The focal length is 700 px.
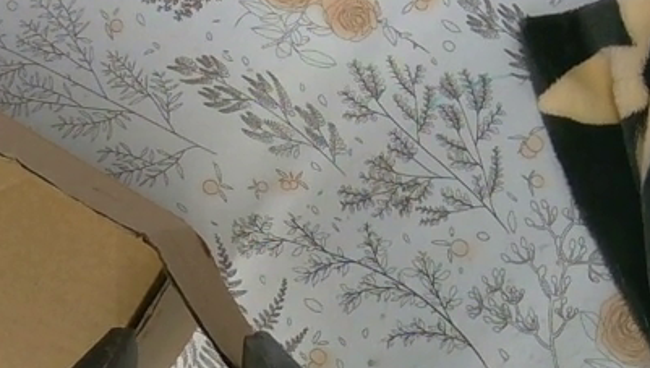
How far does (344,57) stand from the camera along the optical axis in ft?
1.320

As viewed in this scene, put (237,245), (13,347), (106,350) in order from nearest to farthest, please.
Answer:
1. (106,350)
2. (13,347)
3. (237,245)

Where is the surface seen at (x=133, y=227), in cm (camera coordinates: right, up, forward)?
(-5.3, -1.2, 18.8)

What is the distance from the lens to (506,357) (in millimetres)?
377

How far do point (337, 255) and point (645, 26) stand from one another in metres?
0.185

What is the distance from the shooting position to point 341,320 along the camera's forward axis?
0.370m

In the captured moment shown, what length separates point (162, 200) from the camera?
0.373 metres

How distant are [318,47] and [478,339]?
178mm

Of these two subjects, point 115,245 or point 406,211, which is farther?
point 406,211

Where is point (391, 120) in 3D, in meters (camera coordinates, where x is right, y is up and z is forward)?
(0.033, 0.033, 0.397)

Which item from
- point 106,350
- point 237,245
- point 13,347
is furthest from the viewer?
point 237,245

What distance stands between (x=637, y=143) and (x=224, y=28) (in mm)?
221

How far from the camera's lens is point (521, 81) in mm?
411

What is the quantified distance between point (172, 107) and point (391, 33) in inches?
4.99

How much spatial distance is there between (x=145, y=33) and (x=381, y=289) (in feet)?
0.630

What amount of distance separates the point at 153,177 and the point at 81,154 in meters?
0.042

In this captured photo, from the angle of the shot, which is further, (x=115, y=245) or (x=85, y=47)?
(x=85, y=47)

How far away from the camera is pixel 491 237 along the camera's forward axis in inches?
15.34

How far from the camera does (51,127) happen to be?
1.227 feet

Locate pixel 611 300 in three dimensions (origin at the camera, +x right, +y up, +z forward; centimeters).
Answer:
(14.5, -6.2, 39.0)

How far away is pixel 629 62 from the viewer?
38.8cm

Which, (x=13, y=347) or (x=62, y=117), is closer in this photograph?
(x=13, y=347)

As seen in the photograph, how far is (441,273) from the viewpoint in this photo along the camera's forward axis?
38.2 cm
